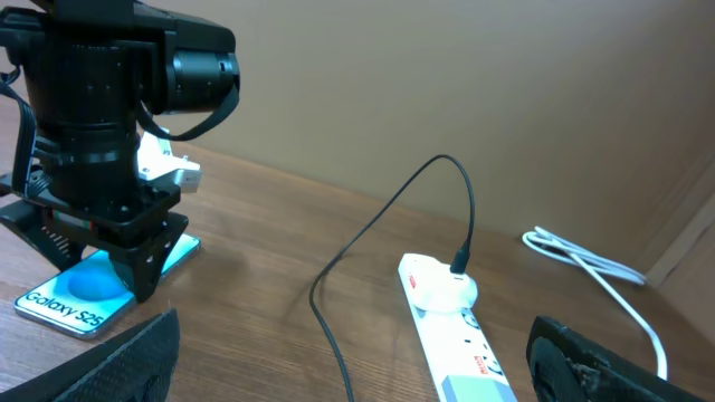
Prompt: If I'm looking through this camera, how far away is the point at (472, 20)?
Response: 52.8 cm

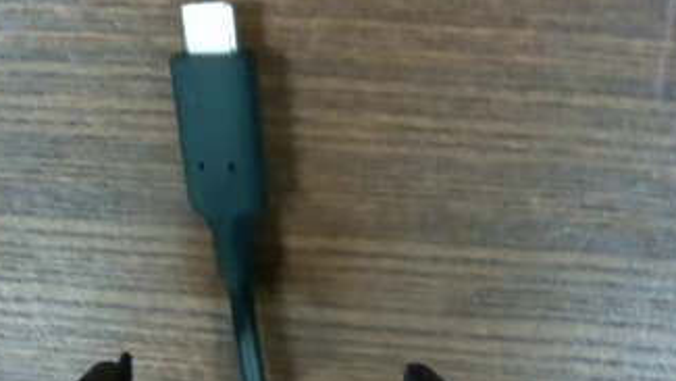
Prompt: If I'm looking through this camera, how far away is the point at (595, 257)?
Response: 10.8 cm

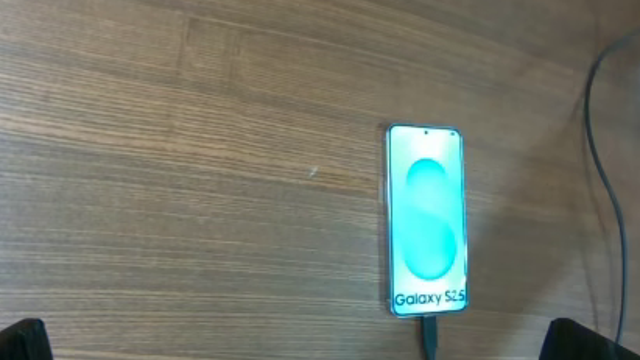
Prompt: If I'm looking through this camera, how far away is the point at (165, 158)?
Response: 32.6 cm

